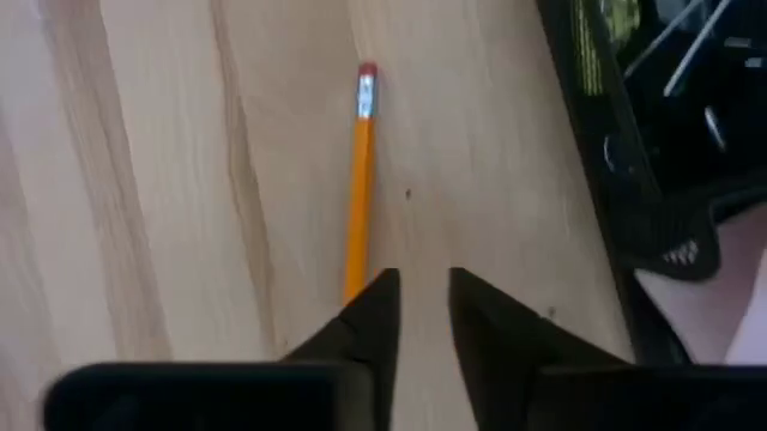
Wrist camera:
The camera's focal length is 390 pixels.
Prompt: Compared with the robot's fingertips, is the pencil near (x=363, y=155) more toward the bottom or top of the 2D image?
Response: The pencil near (x=363, y=155) is nearer the top of the 2D image than the robot's fingertips.

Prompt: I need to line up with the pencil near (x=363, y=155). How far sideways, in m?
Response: I'd say 0.018 m left.

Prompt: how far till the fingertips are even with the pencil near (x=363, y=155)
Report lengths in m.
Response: I'd say 0.045 m.

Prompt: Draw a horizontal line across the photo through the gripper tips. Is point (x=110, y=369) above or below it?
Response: In the photo, point (x=110, y=369) is below the gripper tips.

